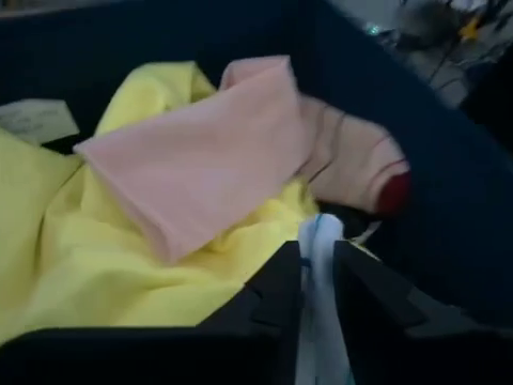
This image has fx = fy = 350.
What is the remaining forward travel for the fingers to reach the yellow garment located at (59, 268), in cm? Number only.
5.1
Which way is the yellow garment located at (59, 268), left or right of the gripper jaws?
left
